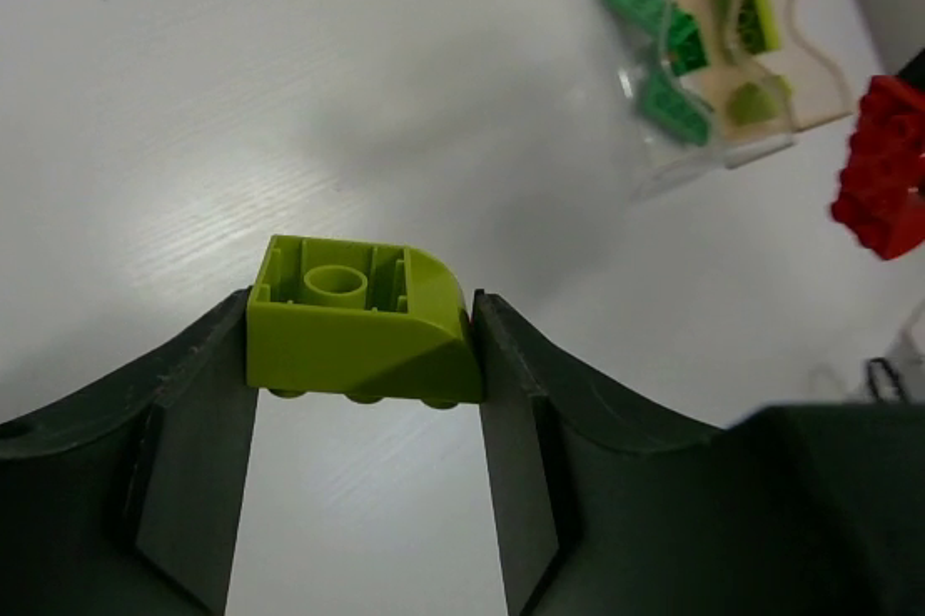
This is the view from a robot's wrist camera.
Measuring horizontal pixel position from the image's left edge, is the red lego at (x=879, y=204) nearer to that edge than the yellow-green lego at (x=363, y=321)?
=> no
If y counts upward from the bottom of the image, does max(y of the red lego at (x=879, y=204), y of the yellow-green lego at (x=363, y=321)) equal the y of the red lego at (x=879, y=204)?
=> yes
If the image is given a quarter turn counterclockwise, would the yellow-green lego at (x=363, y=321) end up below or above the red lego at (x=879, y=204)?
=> below
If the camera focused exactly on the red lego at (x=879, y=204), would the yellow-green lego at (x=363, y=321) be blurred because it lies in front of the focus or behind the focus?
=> in front of the focus
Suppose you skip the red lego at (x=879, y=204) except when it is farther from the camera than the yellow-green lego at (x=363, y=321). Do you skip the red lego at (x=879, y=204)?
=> no
